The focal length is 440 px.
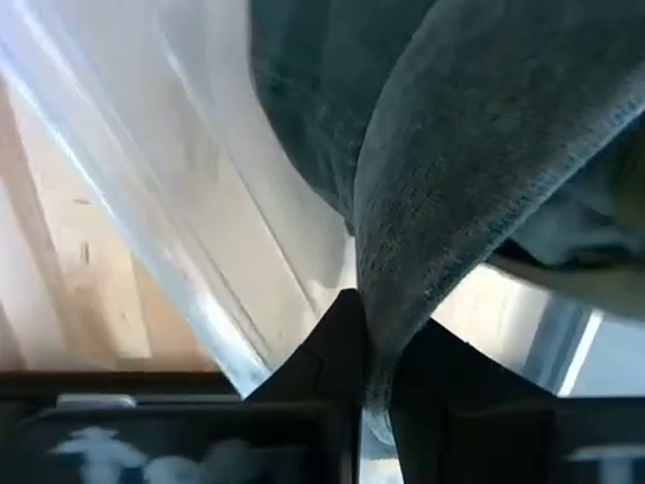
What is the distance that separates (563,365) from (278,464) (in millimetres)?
352

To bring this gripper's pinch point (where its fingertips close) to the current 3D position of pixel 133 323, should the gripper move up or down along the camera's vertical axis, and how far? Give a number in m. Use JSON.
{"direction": "down", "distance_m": 0.037}

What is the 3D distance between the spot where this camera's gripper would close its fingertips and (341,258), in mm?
166

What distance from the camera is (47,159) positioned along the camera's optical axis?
24.2cm

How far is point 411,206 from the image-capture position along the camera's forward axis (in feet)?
0.28

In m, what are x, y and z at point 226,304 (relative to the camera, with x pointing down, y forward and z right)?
(0.041, 0.293, -0.064)

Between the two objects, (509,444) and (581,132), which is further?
(581,132)

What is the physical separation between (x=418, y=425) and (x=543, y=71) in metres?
0.06

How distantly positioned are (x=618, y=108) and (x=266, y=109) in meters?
0.19

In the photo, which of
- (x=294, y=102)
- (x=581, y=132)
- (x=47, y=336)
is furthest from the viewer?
(x=47, y=336)

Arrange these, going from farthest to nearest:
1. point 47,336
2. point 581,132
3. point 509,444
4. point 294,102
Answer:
point 47,336, point 294,102, point 581,132, point 509,444

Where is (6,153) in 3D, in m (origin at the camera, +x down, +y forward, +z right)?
(-0.048, 0.239, -0.171)

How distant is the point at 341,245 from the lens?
0.27 meters

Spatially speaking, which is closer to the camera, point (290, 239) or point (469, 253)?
point (469, 253)

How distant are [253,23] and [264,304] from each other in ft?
0.55

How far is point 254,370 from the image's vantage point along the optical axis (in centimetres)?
32.1

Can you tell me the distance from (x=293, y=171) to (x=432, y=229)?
0.18 metres

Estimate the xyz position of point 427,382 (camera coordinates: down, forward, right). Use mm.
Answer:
(22, 68, 17)

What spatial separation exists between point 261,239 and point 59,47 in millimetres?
141

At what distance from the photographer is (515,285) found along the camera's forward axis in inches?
11.35

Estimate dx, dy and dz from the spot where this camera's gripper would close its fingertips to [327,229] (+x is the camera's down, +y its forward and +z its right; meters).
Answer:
(-0.026, 0.156, -0.010)

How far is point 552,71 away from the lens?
7.2 cm

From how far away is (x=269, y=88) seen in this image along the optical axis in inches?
8.73

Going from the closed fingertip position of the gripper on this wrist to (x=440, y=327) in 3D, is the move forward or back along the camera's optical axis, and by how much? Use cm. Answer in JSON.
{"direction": "back", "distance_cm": 2.4}

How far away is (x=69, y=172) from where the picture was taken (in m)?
0.24

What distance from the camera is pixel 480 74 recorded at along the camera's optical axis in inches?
3.30
